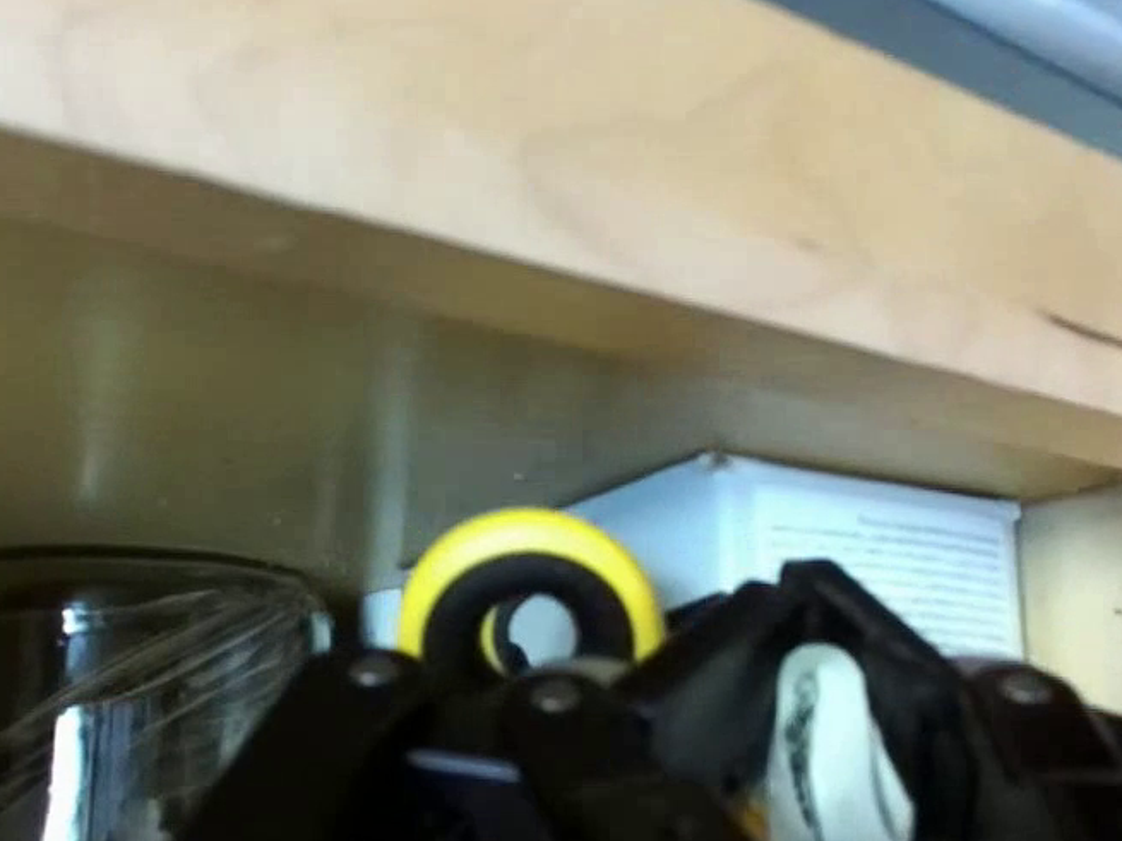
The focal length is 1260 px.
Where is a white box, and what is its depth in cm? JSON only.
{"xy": [727, 514], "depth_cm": 20.8}
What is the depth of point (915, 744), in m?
0.14
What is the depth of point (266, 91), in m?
0.11
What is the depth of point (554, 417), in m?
0.19
